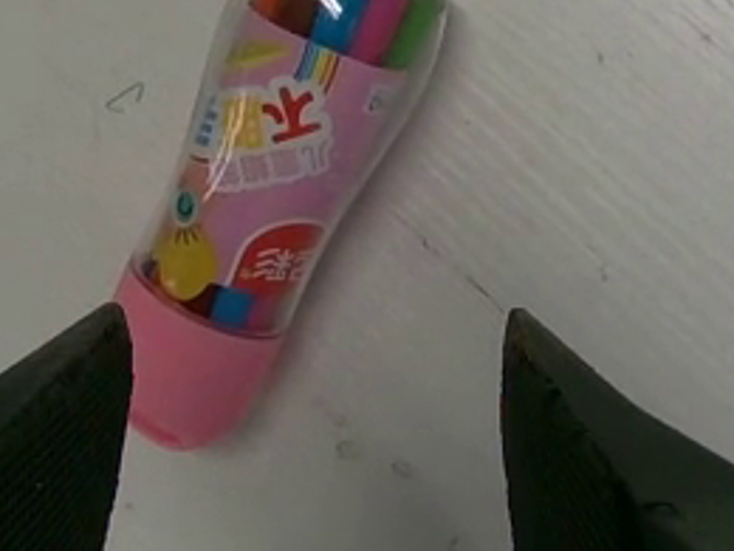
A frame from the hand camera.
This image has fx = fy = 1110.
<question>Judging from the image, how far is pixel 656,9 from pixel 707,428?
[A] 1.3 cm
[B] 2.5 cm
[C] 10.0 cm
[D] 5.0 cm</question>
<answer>C</answer>
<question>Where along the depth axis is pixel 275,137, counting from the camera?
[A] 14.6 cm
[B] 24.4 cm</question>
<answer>B</answer>
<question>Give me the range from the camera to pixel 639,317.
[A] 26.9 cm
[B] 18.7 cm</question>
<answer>A</answer>
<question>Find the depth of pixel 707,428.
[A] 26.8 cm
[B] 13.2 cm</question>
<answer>A</answer>
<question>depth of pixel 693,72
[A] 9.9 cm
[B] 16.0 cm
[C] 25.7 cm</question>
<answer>C</answer>
